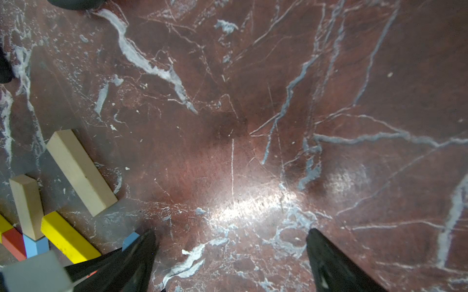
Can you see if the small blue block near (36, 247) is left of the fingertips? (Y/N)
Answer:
Y
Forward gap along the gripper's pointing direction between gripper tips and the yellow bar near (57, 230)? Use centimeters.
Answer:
Looks like 8.1 centimeters.
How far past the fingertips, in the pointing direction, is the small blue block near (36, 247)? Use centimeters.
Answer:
9.1 centimeters or so.
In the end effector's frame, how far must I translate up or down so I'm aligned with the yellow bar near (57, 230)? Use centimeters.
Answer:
The gripper's vertical error to the yellow bar near (57, 230), expressed in its own frame, is 10.5 centimeters down.
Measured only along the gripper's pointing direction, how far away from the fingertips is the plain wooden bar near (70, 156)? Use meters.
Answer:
The plain wooden bar near (70, 156) is 0.083 meters ahead.
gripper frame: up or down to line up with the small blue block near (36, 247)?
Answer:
In the gripper frame, the vertical direction toward the small blue block near (36, 247) is down.
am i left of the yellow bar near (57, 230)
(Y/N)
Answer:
N
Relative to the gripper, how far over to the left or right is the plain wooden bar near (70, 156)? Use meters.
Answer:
Around 0.167 meters left.
